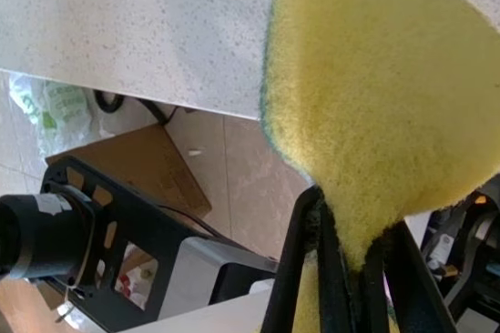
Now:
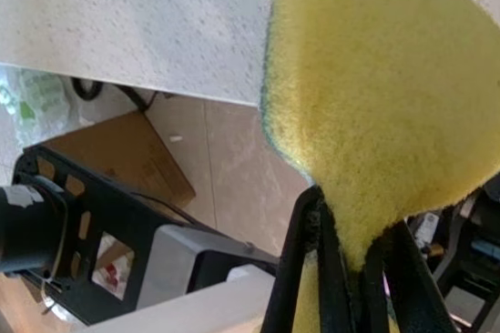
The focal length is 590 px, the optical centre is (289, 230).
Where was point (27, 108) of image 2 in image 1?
[50, 118]
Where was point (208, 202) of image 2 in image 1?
[224, 216]
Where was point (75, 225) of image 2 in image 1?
[101, 234]
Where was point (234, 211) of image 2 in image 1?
[250, 226]
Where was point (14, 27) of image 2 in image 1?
[52, 43]
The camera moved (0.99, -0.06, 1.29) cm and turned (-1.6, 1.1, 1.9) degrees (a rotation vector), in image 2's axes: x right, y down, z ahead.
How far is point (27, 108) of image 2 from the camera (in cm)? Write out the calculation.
In image 1: (50, 118)
Lens distortion: small
Without the rotation = (50, 118) rotated by (1.6, -1.1, -1.9) degrees = (31, 108)
Shift in x = 31 - 27 = 4 px, too small to triangulate
Depth by eye ~ 200.3 cm
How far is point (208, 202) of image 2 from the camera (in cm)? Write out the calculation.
In image 1: (224, 216)
Lens distortion: small
Without the rotation = (224, 216) rotated by (1.6, -1.1, -1.9) degrees = (212, 202)
Shift in x = 212 - 208 = 4 px, too small to triangulate
Depth by eye ~ 178.9 cm
